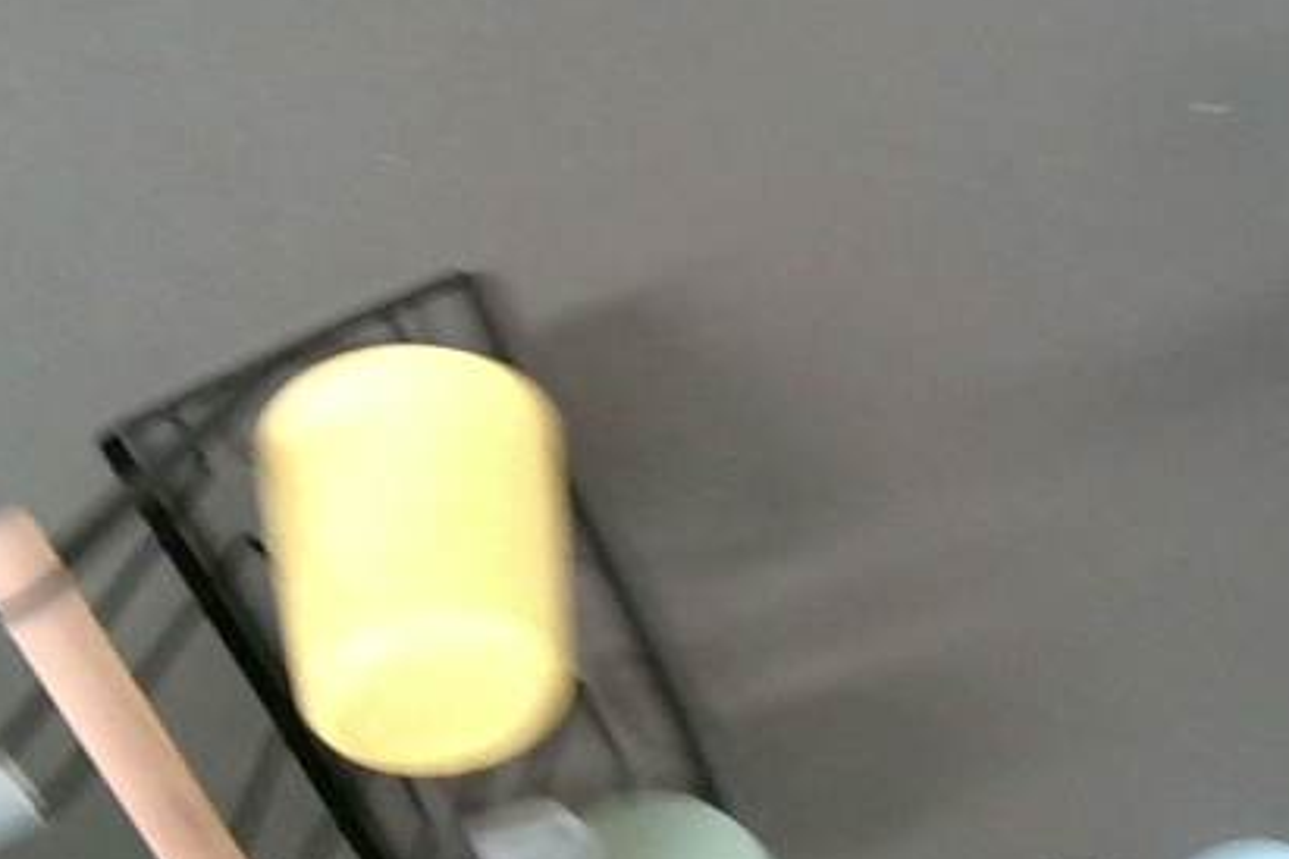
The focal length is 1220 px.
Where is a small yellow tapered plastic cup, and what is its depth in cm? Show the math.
Pixel: (412, 490)
Endpoints: (401, 347), (434, 773)
Size in the image = √((434 − 401)² + (773 − 347)²) = 427 px
Physical size ≈ 10.4 cm
Distance = focal length × physical size ÷ size in the image = 1220 × 10.4 ÷ 427 = 29.7 cm
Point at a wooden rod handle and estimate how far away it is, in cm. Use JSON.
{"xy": [7, 556], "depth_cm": 22.4}
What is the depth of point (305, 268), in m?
0.38
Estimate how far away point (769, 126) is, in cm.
37.7
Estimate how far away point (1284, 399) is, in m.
0.42
